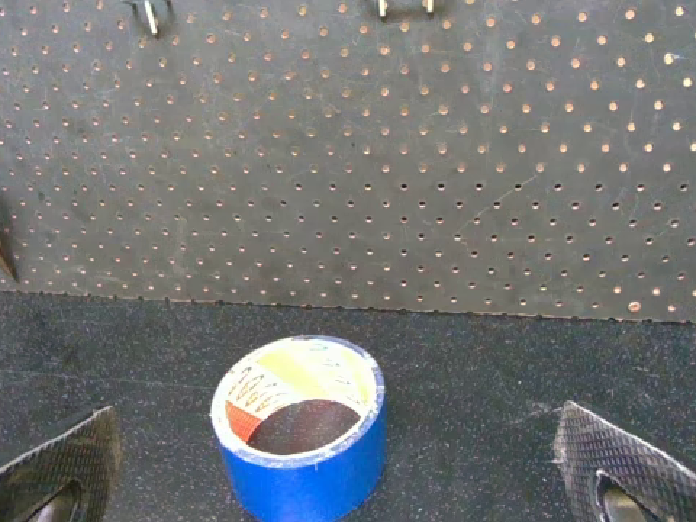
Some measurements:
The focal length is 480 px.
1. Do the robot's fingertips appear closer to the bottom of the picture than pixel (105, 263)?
yes
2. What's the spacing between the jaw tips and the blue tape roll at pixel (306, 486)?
14.0 centimetres
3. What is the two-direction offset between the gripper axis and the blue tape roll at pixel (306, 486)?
1.6 centimetres left, 11.9 centimetres down
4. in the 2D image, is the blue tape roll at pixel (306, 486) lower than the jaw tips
yes
